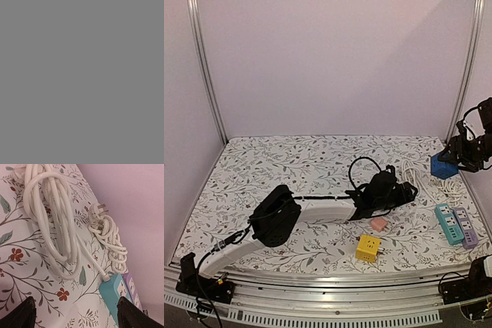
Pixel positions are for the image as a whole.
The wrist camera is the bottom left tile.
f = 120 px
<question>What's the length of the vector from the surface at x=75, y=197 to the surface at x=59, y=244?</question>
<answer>It's about 5.6 inches.</answer>
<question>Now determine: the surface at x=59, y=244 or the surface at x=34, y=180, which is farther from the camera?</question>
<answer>It's the surface at x=59, y=244.</answer>
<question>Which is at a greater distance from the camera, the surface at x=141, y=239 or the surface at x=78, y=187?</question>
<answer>I'd go with the surface at x=141, y=239.</answer>
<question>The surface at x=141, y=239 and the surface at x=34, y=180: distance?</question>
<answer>Estimated: 14.8 inches.</answer>
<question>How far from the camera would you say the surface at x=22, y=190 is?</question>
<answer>Maybe 5.7 inches.</answer>
